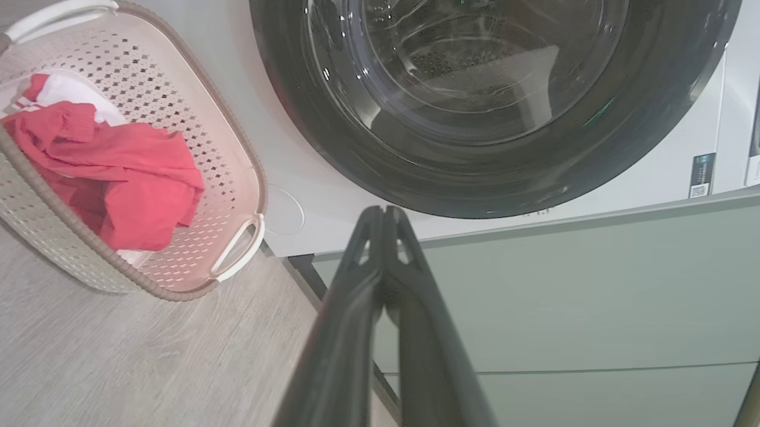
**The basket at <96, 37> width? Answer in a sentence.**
Side to side, the width of the basket at <96, 37> is about 29.4 centimetres.

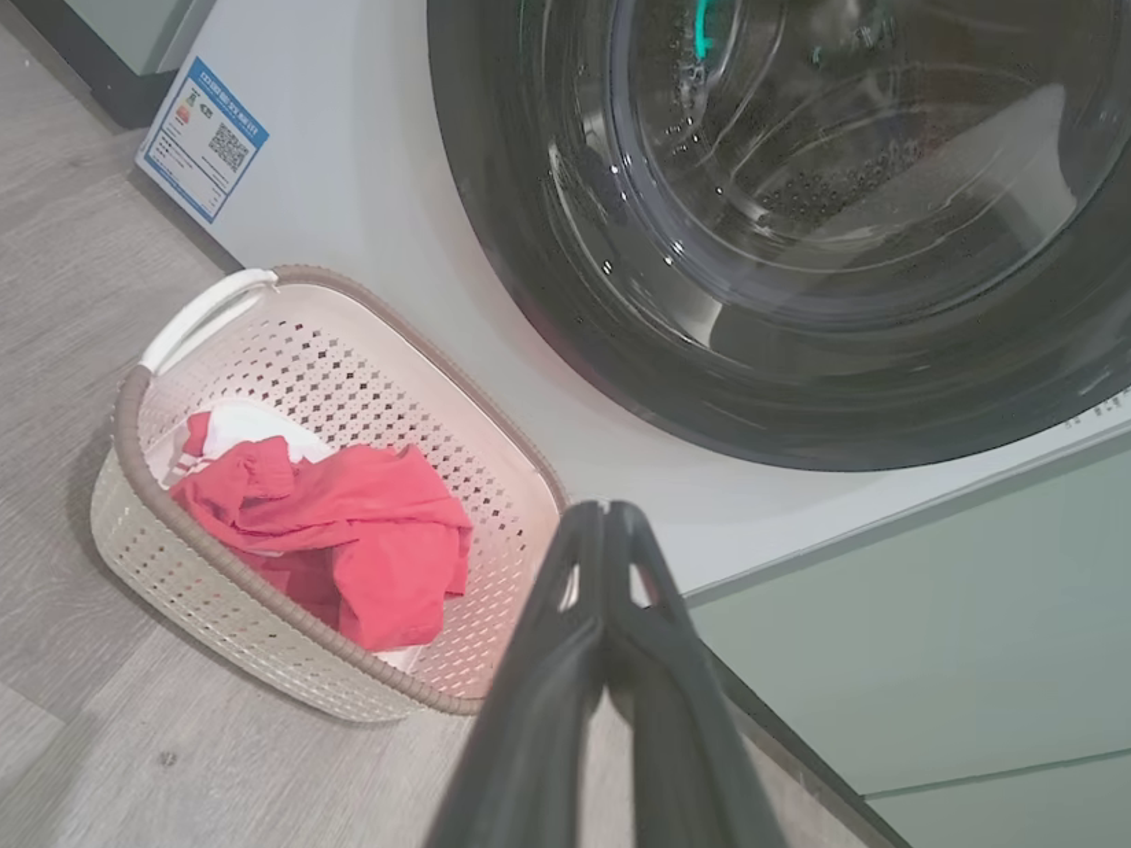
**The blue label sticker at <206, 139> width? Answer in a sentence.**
Side to side, the width of the blue label sticker at <206, 139> is about 7.6 centimetres.

